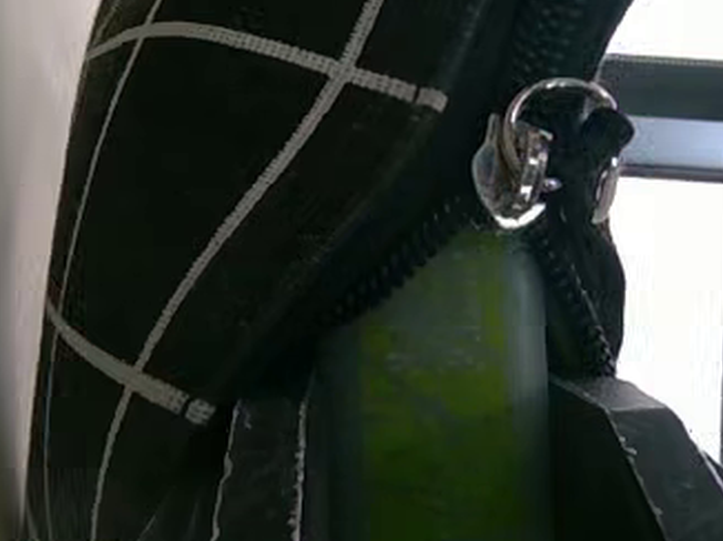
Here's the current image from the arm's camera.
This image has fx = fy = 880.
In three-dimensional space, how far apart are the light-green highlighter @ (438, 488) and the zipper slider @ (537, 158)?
The 3D distance between the light-green highlighter @ (438, 488) and the zipper slider @ (537, 158) comes to 33 millimeters.
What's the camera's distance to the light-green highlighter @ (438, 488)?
The distance from the camera to the light-green highlighter @ (438, 488) is 84 millimeters.
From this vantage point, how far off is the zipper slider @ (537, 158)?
The zipper slider @ (537, 158) is at a depth of 78 millimeters.
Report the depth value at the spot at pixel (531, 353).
The spot at pixel (531, 353) sits 84 millimeters from the camera.
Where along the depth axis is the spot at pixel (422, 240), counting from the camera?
In this image, the depth of the spot at pixel (422, 240) is roughly 81 millimeters.
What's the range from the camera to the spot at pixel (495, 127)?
Looking through the camera, the spot at pixel (495, 127) is about 78 millimeters away.
